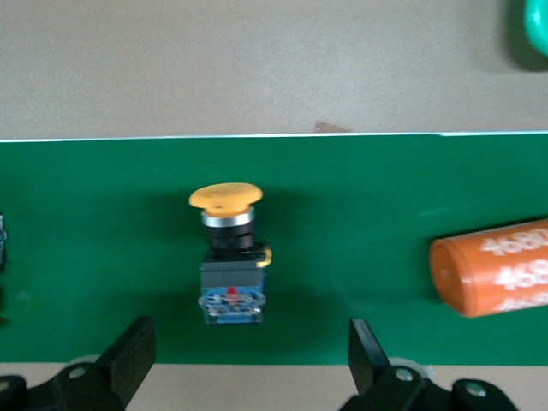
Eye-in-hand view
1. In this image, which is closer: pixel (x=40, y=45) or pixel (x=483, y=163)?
It looks like pixel (x=483, y=163) is nearer.
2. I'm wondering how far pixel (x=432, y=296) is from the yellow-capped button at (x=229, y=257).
About 130 millimeters, straight-line.
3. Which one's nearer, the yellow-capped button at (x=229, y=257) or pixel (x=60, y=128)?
That's the yellow-capped button at (x=229, y=257).
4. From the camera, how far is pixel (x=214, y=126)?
That's 263 millimeters.
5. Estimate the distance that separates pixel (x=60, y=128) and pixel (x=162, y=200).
Approximately 139 millimeters.
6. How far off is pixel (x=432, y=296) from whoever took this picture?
The camera is 207 millimeters from pixel (x=432, y=296).
